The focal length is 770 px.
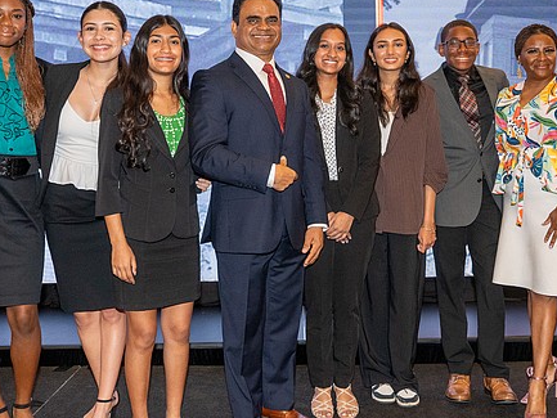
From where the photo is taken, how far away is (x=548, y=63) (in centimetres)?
311

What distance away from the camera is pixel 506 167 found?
326 centimetres

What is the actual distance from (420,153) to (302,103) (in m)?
0.66

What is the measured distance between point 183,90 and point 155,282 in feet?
2.41

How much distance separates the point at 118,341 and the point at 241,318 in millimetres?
498

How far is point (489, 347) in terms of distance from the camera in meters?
3.49

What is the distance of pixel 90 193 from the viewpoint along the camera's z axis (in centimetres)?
295

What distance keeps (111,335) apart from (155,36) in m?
1.16

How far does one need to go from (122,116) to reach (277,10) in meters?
0.72

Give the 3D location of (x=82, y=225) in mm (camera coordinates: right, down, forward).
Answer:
(-759, 64, 3004)

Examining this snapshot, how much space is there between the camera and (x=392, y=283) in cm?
341

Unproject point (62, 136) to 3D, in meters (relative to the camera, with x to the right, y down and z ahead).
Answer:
(-0.82, -0.27, 2.92)

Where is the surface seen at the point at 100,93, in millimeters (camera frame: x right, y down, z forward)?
(-679, -444, 2945)

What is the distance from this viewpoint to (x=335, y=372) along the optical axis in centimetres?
336

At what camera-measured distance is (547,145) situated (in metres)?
3.09

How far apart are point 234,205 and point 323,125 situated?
591mm

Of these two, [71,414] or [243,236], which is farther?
[71,414]

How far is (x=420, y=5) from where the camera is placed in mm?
5048

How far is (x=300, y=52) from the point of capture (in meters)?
5.08

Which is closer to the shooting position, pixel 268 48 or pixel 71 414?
pixel 268 48
